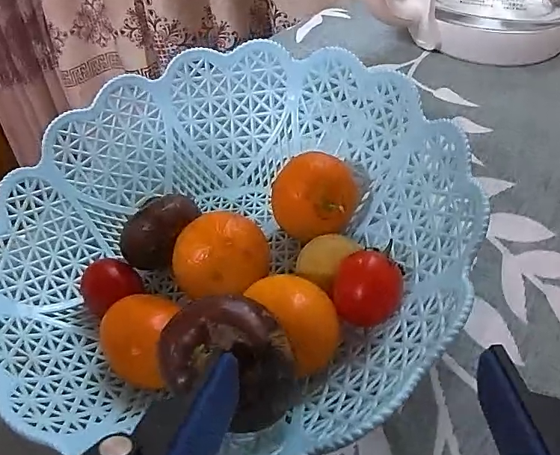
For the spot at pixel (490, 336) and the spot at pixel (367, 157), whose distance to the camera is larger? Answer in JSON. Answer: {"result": "spot at pixel (367, 157)"}
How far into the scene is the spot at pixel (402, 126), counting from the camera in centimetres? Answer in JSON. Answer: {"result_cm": 19.9}
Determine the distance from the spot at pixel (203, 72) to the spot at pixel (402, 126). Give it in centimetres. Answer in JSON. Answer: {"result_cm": 11.5}
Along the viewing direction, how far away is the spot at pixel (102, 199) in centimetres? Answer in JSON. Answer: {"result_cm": 23.5}
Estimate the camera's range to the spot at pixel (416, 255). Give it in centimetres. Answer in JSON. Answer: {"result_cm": 17.4}
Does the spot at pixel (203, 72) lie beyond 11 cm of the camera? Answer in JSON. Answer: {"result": true}
